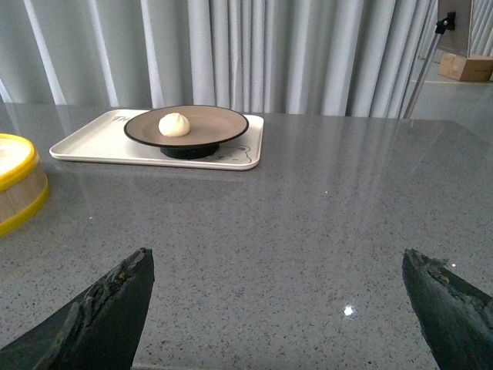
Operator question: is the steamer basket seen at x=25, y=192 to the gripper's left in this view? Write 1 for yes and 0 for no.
1

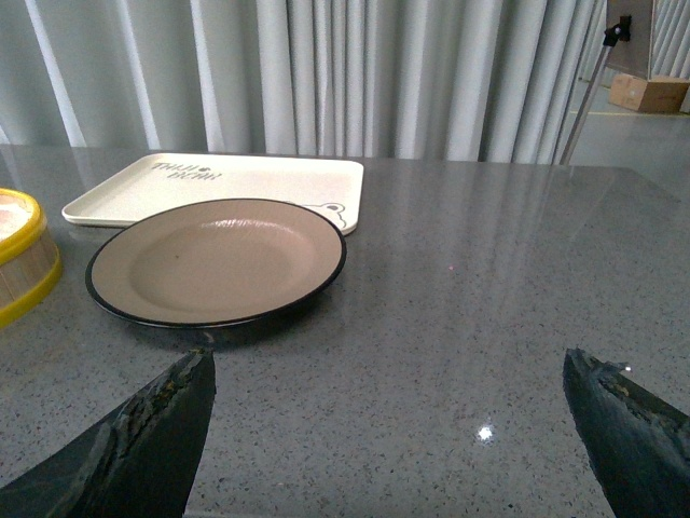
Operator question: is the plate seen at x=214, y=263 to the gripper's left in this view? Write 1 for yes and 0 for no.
1

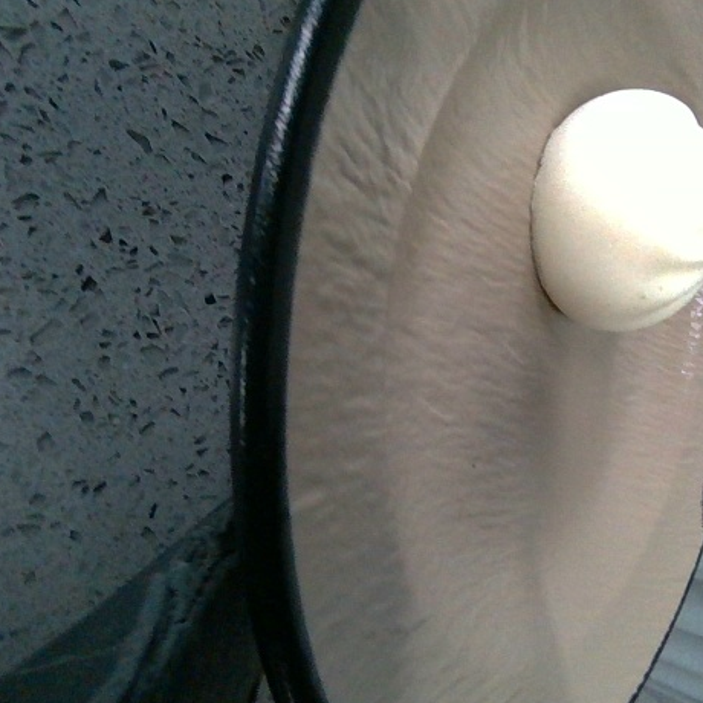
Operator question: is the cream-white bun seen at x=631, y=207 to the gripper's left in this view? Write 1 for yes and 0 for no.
0

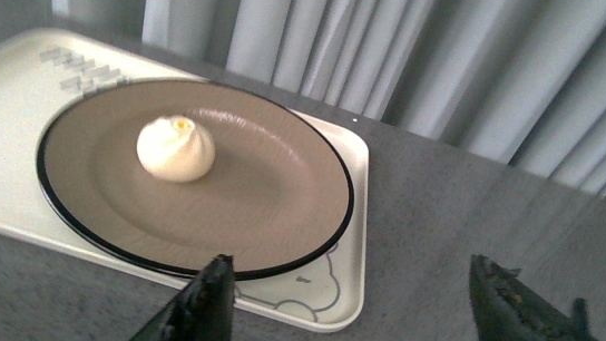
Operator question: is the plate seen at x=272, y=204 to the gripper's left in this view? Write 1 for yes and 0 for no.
1

